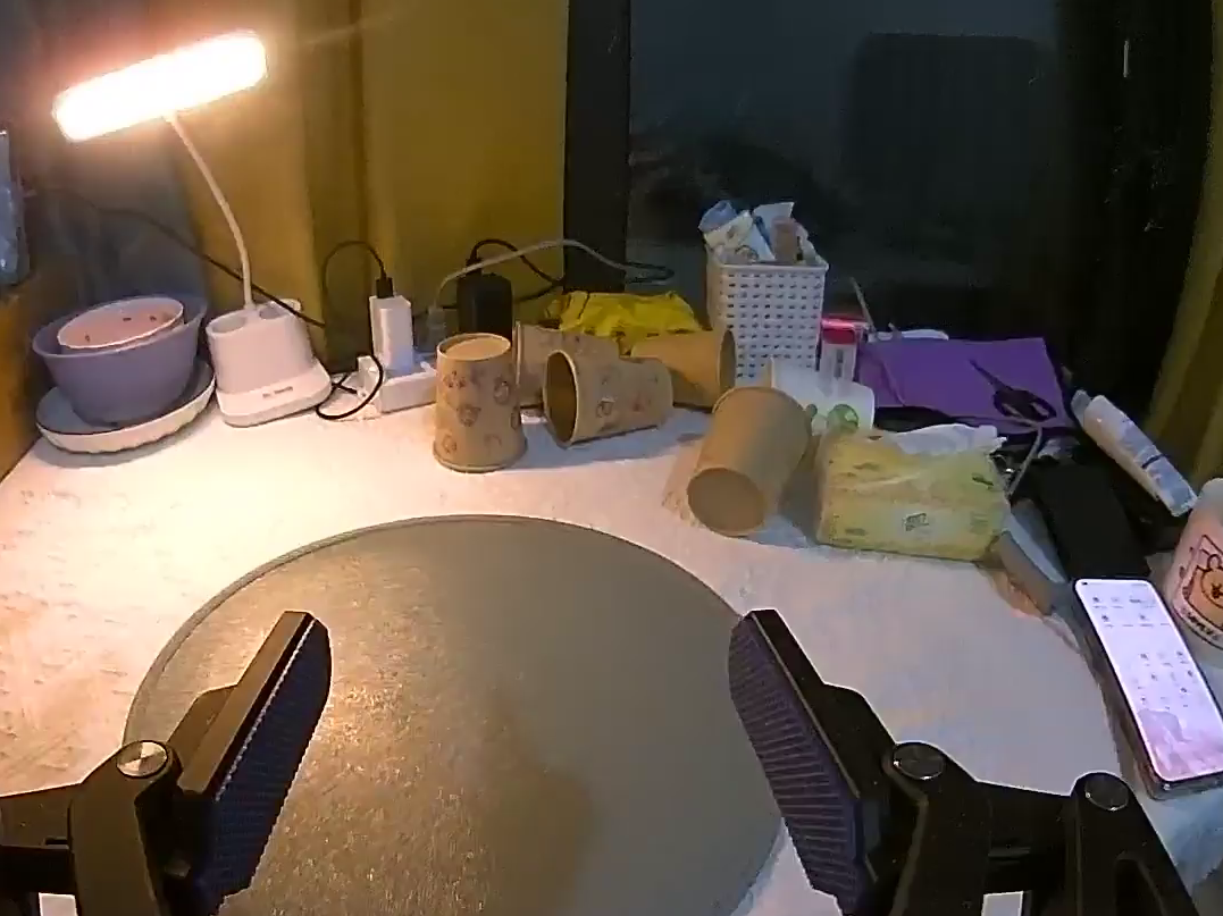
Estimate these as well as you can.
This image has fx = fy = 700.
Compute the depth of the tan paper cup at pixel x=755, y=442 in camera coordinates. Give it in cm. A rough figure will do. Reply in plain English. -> The tan paper cup at pixel x=755, y=442 appears at a camera distance of 41 cm.
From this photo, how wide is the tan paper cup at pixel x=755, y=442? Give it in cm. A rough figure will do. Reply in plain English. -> In reality, the tan paper cup at pixel x=755, y=442 is 6 cm wide.
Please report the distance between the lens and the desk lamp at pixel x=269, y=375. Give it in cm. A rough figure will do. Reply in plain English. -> Seen from the camera, the desk lamp at pixel x=269, y=375 lies at a depth of 60 cm.
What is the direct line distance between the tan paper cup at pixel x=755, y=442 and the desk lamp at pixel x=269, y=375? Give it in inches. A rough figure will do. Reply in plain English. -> The tan paper cup at pixel x=755, y=442 and the desk lamp at pixel x=269, y=375 are 17 in apart.
